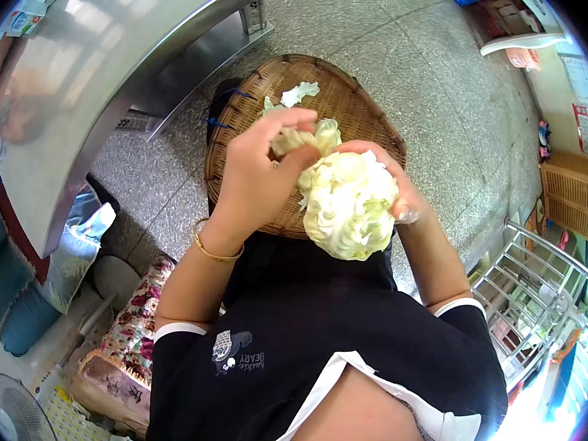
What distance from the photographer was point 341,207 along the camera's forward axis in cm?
18.9

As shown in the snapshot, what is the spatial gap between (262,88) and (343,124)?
5.97 inches

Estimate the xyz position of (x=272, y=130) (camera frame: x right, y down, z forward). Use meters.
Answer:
(-0.017, -0.075, 0.177)

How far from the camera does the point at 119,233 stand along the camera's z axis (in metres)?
0.826

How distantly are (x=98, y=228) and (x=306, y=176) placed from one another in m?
0.789

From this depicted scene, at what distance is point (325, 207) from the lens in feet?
0.647

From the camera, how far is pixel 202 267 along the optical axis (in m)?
0.235

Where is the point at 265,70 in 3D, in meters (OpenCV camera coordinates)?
(-0.042, -0.244, 0.306)

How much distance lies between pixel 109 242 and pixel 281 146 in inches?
43.09

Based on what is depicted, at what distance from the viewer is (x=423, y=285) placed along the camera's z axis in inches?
12.02

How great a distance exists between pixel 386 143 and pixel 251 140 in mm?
263

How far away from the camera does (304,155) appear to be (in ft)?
0.680

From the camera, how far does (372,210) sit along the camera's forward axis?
192 millimetres

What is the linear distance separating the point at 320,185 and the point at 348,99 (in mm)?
227

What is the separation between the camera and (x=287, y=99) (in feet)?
1.105

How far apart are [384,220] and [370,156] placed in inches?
2.36

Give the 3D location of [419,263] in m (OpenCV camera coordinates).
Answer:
(0.188, 0.062, 0.297)

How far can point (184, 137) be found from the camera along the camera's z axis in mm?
758
